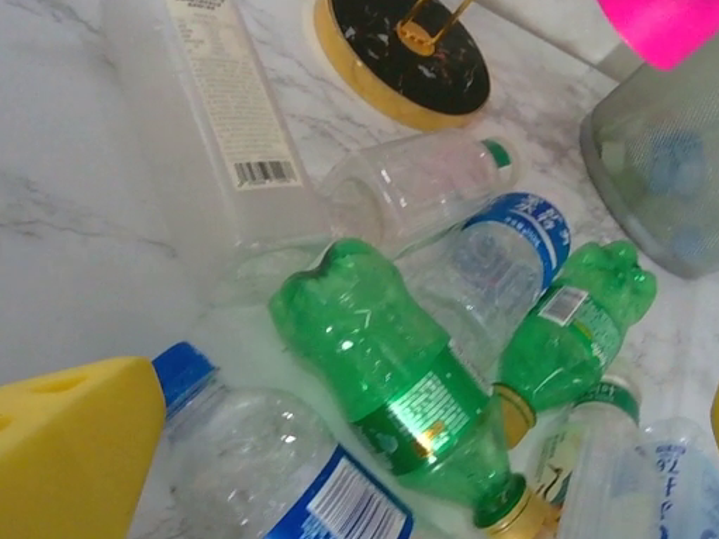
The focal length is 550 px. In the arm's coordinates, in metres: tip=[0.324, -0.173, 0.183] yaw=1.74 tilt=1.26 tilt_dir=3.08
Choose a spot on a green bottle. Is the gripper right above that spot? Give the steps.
Green bottle: at (390, 375)
Going straight down, the gripper lands at: (193, 509)
Gap right in the image ≈ 0.061 m
Gap up in the image ≈ 0.056 m
Image right, in the arm's axes = (cos(yaw), sin(yaw)) = (cos(1.74), sin(1.74)) = (-0.168, 0.986)
Image up, in the arm's axes = (-sin(yaw), cos(yaw)) = (-0.986, -0.168)
Move = gap right × image right + gap up × image up = 0.061 × (-0.168, 0.986) + 0.056 × (-0.986, -0.168) = (-0.065, 0.051) m
New position = tip + move = (0.324, -0.173) + (-0.065, 0.051) = (0.259, -0.122) m
Length of the move = √((-0.065)² + 0.051²) = 0.083 m
Lined up (within 0.02 m)? 0.083 ≥ 0.02, so no
